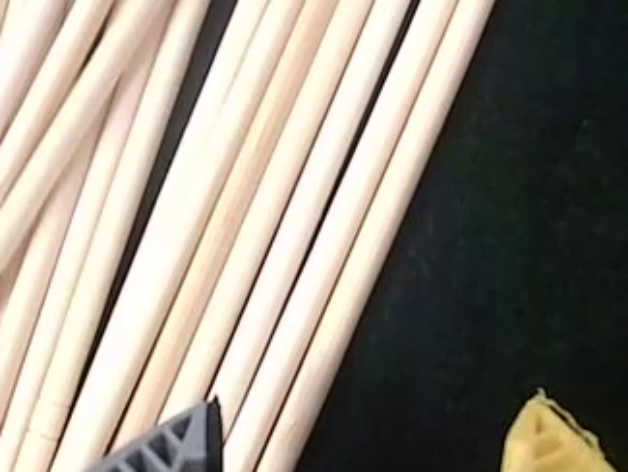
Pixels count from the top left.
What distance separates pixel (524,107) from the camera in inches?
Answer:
About 5.9 inches
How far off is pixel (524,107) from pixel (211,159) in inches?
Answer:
About 2.1 inches
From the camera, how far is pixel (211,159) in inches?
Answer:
About 6.1 inches
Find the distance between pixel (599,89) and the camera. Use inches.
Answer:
About 5.9 inches
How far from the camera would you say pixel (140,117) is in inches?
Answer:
About 6.3 inches
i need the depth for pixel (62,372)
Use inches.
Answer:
About 6.1 inches
